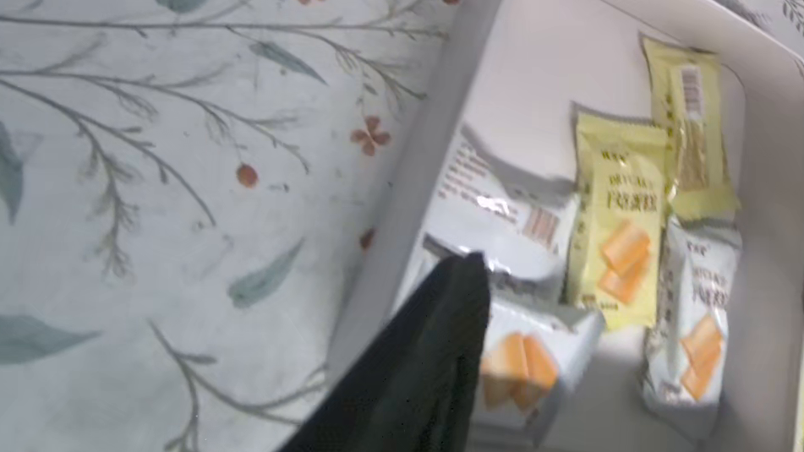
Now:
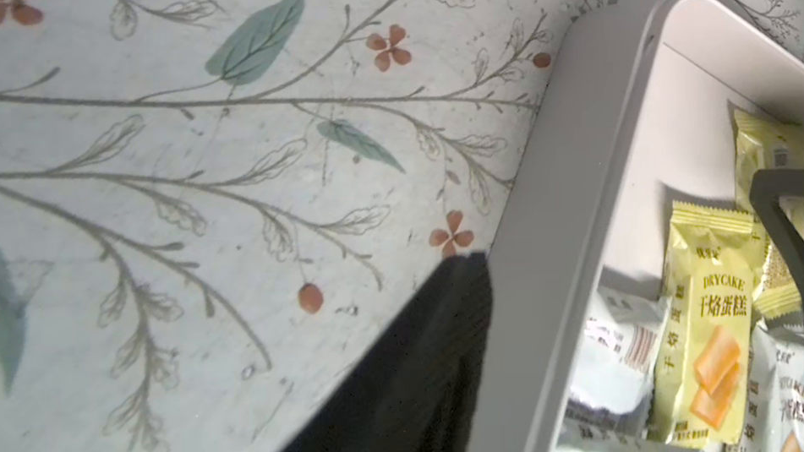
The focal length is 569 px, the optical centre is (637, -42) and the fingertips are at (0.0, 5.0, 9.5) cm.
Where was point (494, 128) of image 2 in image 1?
[407, 52]
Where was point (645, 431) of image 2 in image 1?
[557, 298]
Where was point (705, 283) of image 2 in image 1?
[610, 180]
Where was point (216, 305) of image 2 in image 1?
[169, 175]
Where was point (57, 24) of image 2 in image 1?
out of view
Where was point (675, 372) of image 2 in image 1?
[582, 253]
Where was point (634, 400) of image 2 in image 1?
[541, 271]
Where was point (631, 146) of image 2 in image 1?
[485, 49]
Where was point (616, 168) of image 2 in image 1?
[473, 68]
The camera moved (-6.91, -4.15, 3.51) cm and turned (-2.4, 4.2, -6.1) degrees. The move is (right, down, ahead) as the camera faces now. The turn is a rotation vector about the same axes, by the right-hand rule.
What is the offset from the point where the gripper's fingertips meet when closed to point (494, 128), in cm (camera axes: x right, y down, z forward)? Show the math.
Match in image 1: (407, 52)
Lens distortion: small
With the camera's turn undone = (407, 52) rotated by (2.4, -4.2, 6.1) degrees = (351, 3)
Parallax in x = 351 − 494 = -143 px
Pixels from centre = 351 − 637 = -286 px
Depth = (focal length × move right − pixels from centre × move ahead) ÷ parallax = (569 × (-6.91) − (-286) × 3.51) ÷ (-143) = (-3931.79 − (-1003.86)) ÷ (-143) = -2927.93 ÷ (-143) = 20.5 cm
Right of the camera ≈ -5.1 cm
Down from the camera ≈ 5.8 cm
Offset = (right, down, depth) − fingertips = (-5.1, 5.8, 20.5) − (0.0, 5.0, 9.5) = (-5.1, 0.8, 11.0) cm
If I closed now, would that point be between the fingertips? no
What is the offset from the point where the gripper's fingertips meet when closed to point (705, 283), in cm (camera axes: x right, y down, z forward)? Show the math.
Match in image 1: (610, 180)
Lens distortion: small
With the camera's turn undone = (610, 180) rotated by (2.4, -4.2, 6.1) degrees = (547, 148)
Parallax in x = 547 − 705 = -158 px
Pixels from centre = 547 − 637 = -90 px
Depth = (focal length × move right − pixels from centre × move ahead) ÷ parallax = (569 × (-6.91) − (-90) × 3.51) ÷ (-158) = (-3931.79 − (-315.9)) ÷ (-158) = -3615.89 ÷ (-158) = 22.9 cm
Right of the camera ≈ 2.7 cm
Down from the camera ≈ 12.3 cm
Offset = (right, down, depth) − fingertips = (2.7, 12.3, 22.9) − (0.0, 5.0, 9.5) = (2.7, 7.3, 13.4) cm
If I closed now, would that point be between the fingertips? no
